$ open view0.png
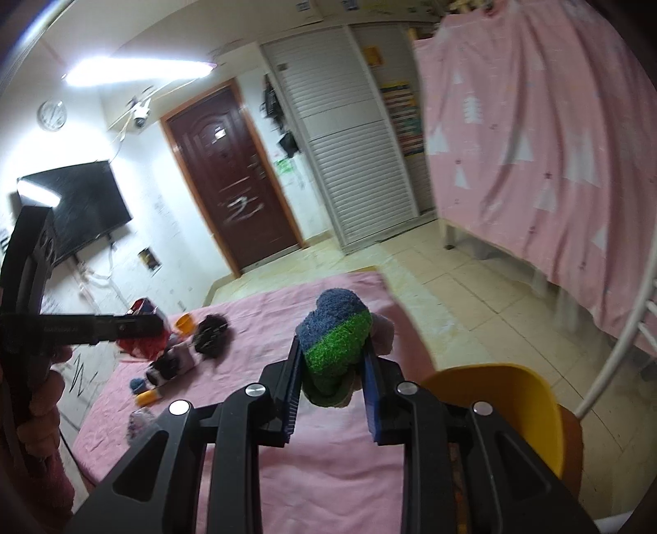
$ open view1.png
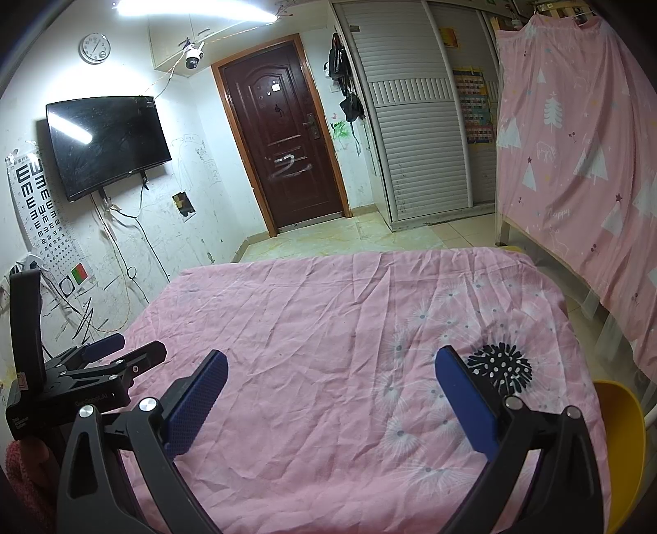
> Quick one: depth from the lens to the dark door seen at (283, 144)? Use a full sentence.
The dark door seen at (283, 144) lies at roughly 2.18 m from the camera.
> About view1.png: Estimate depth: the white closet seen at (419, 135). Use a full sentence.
The white closet seen at (419, 135) lies at roughly 1.60 m from the camera.
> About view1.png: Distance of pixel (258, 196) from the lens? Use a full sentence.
The z-distance from the camera to pixel (258, 196) is 2.42 m.
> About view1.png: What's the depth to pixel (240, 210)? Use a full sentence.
From the lens, pixel (240, 210) is about 2.50 m away.
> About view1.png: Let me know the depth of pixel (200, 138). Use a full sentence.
Pixel (200, 138) is at a depth of 1.91 m.
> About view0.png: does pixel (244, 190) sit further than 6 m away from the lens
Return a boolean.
False
